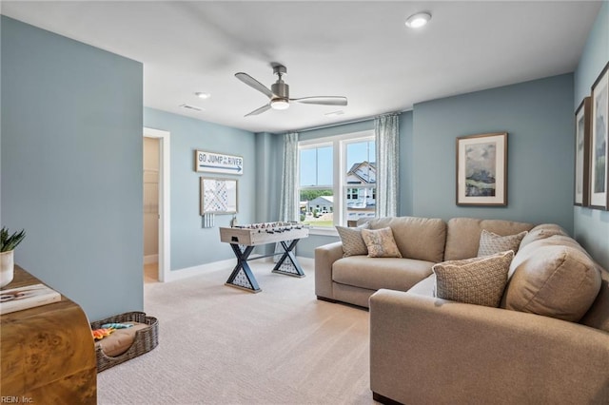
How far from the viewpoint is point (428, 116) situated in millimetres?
4027

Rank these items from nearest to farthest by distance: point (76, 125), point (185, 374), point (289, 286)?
point (185, 374) < point (76, 125) < point (289, 286)

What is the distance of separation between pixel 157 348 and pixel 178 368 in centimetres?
40

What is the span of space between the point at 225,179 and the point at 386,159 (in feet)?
8.95

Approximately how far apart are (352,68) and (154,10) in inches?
68.9

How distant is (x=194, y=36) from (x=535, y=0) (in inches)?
93.9

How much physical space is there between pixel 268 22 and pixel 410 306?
2.11 m

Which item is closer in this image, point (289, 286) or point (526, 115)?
point (526, 115)

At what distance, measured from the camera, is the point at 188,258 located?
475cm

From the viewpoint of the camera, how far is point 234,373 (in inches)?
82.8

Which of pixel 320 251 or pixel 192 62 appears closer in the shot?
pixel 192 62

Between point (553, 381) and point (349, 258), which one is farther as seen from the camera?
point (349, 258)

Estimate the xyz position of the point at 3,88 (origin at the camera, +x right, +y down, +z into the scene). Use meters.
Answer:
(-2.12, -0.80, 2.15)

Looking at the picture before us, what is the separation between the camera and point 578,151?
2.71 m

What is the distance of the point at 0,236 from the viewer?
140cm

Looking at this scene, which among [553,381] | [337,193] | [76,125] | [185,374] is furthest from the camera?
[337,193]

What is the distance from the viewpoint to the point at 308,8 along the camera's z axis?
2014 mm

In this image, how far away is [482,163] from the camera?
363cm

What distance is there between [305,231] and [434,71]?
2.77m

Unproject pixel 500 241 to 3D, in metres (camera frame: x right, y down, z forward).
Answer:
(1.90, 0.38, 2.94)

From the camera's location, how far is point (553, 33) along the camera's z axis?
236 centimetres

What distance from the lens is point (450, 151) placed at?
387 cm

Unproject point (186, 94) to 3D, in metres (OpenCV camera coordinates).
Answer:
(-1.44, -1.31, 3.70)
